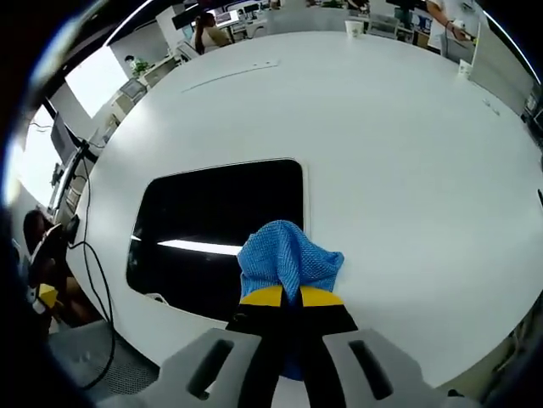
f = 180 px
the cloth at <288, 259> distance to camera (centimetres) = 10.7
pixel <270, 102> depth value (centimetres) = 24.8
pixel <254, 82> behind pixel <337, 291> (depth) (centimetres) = 17.2
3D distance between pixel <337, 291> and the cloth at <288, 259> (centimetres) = 5.6
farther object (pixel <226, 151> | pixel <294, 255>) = pixel <226, 151>
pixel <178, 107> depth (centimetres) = 31.8
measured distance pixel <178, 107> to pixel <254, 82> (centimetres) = 18.6
